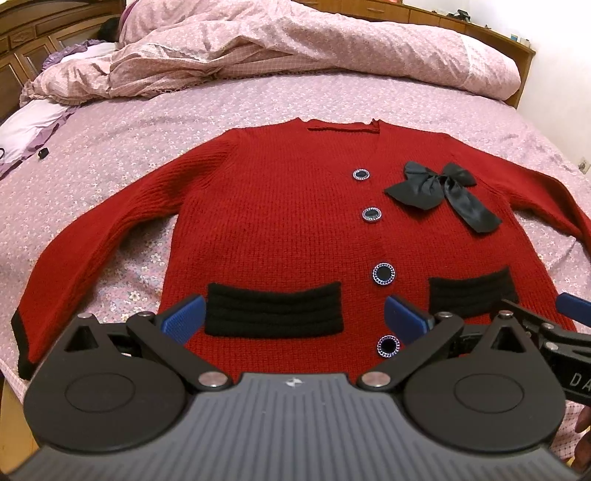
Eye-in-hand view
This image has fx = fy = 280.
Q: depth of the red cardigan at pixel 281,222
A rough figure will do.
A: 11 inches
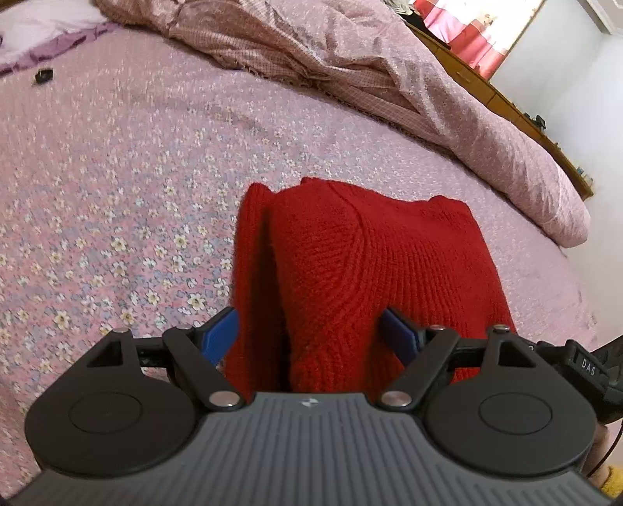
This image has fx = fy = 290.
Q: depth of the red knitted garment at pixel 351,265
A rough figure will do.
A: 6 inches
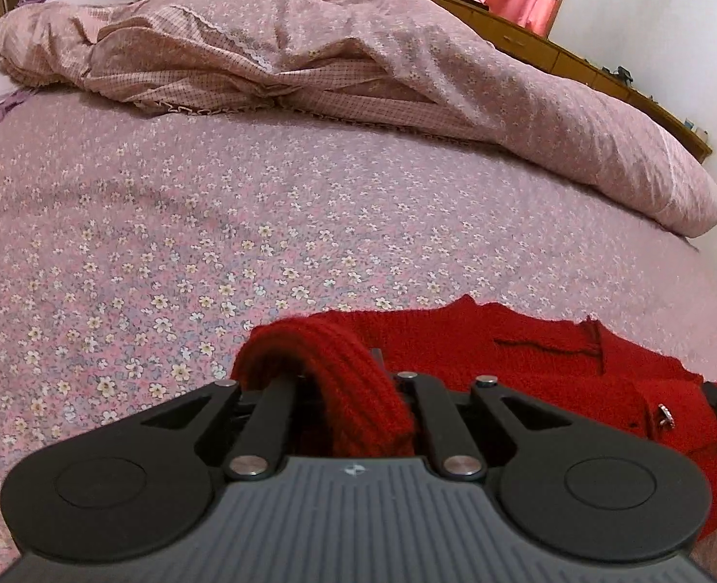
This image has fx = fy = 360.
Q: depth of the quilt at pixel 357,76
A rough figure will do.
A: 16 inches
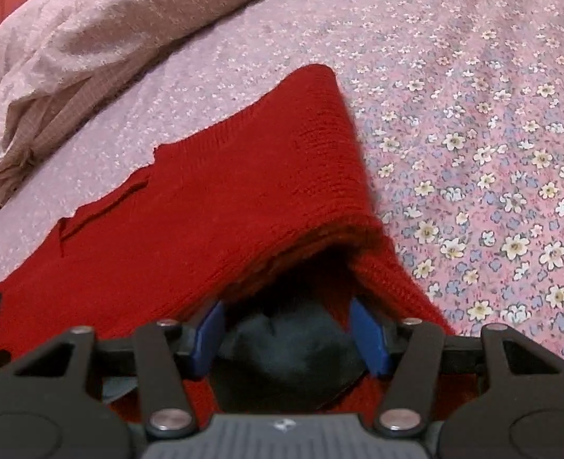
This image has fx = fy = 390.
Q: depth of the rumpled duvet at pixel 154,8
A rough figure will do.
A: 21 inches
